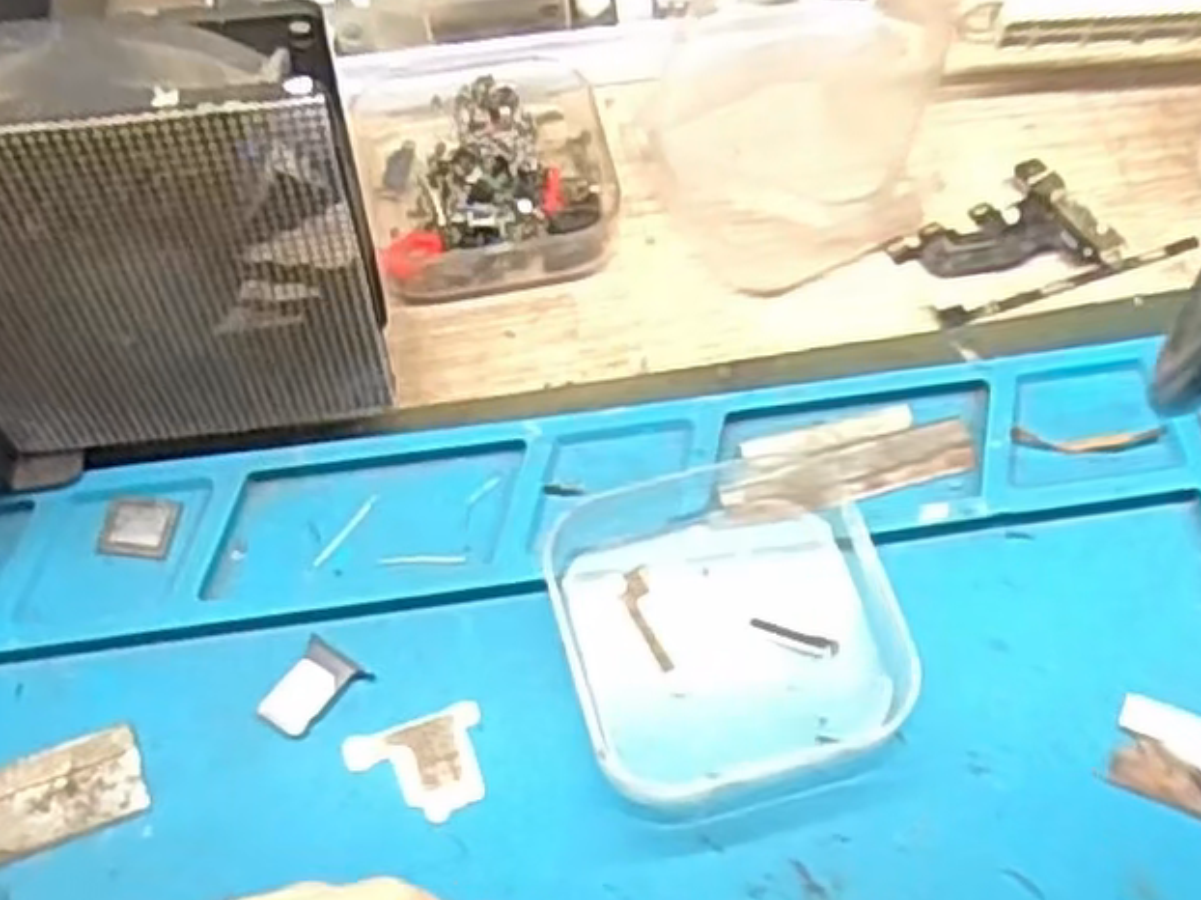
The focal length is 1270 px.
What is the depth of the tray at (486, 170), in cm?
31.0
